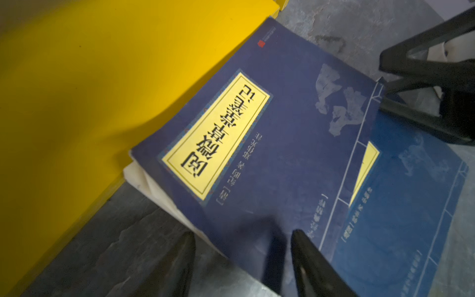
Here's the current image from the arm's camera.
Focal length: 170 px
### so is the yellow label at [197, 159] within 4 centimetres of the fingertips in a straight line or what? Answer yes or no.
No.

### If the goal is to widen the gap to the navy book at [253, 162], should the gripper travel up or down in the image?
Down.

